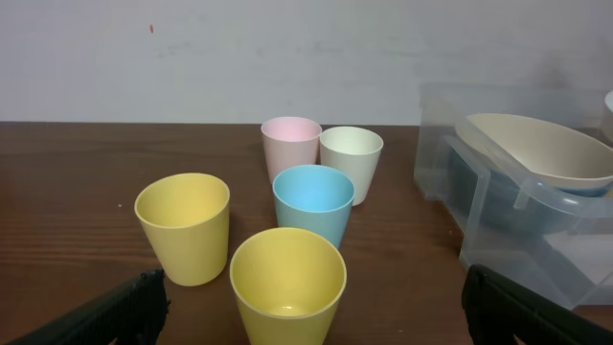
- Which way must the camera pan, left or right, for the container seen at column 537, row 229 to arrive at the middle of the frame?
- right
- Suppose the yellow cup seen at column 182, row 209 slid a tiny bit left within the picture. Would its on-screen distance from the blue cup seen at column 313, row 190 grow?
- yes
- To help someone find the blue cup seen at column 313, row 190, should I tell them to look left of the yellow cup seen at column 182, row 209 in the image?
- no
